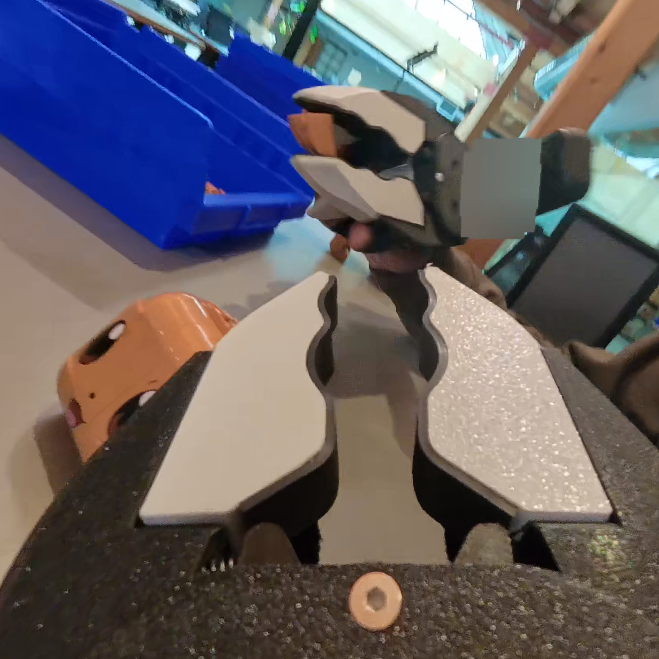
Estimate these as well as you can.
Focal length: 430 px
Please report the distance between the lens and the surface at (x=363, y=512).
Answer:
22.5 cm.
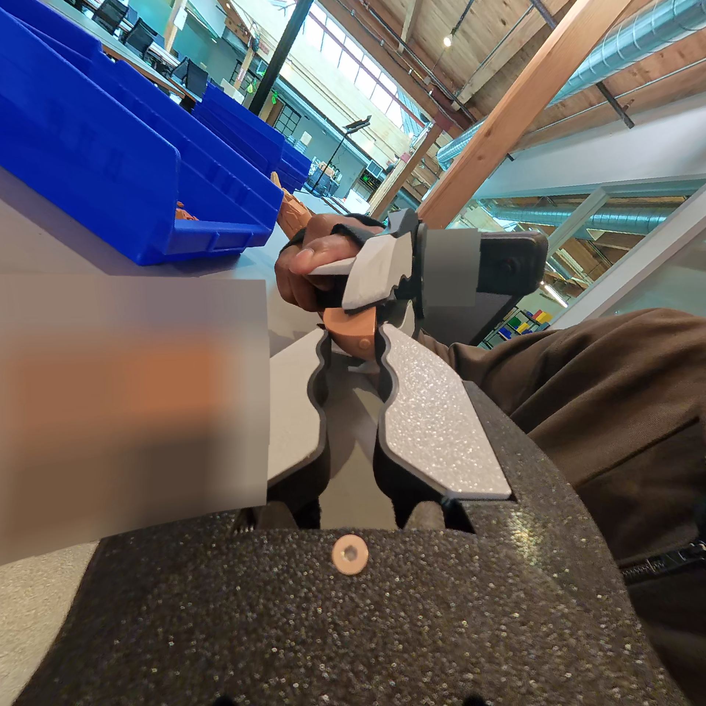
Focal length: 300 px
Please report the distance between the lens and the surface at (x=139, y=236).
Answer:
24.0 cm.
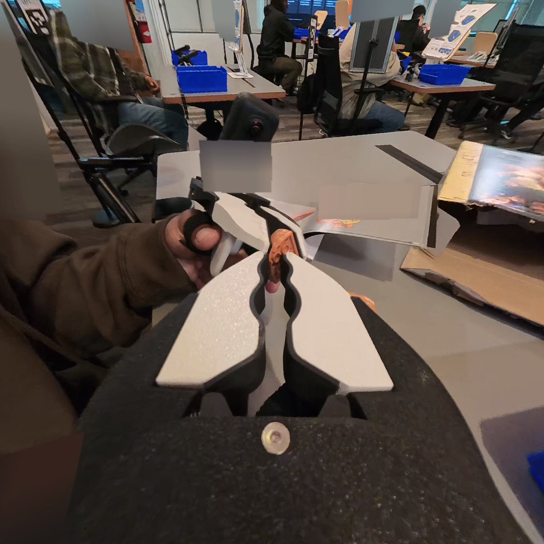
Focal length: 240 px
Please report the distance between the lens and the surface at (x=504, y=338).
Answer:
26.0 cm.
